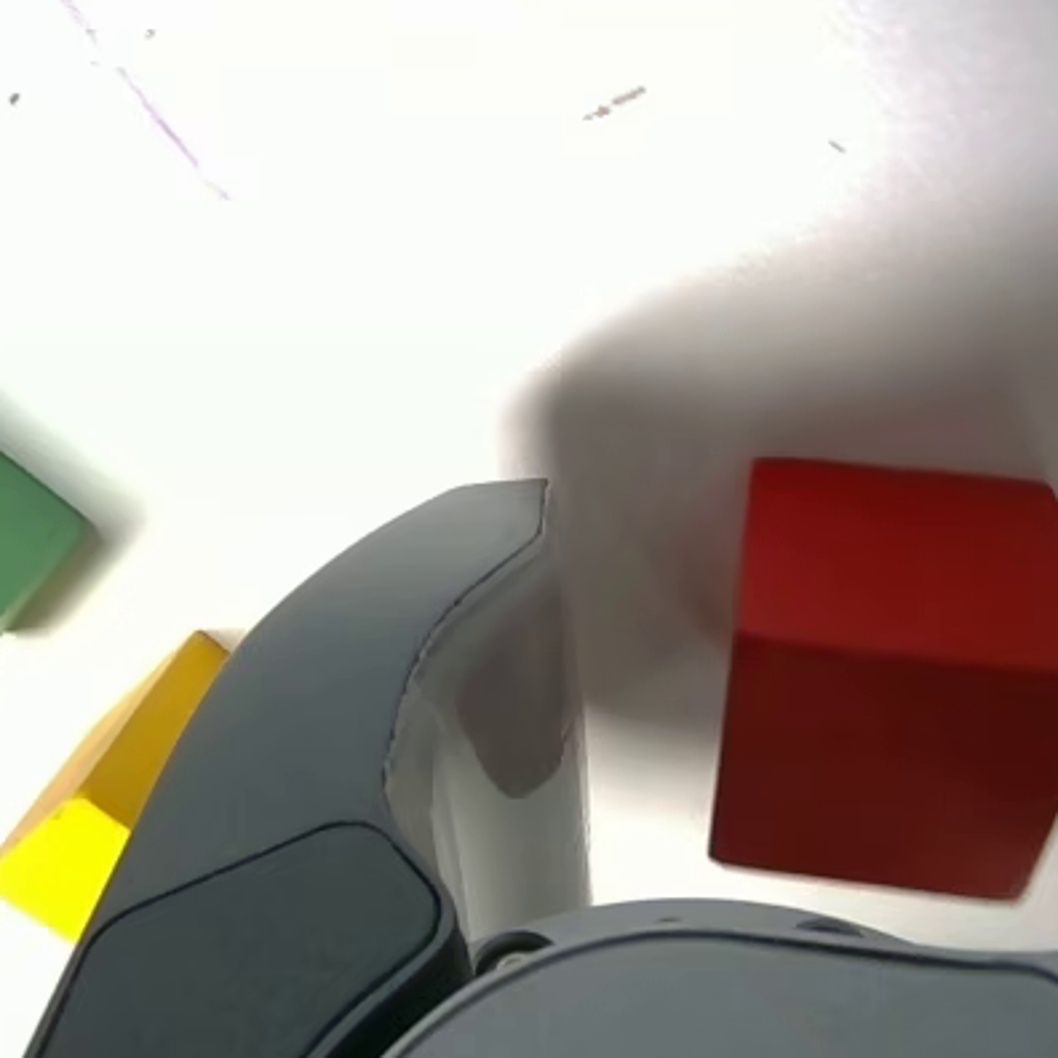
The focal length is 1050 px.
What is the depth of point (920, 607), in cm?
11.9
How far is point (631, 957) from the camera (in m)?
0.061
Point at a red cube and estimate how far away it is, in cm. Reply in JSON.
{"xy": [909, 682], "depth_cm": 11.4}
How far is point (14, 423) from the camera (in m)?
0.168
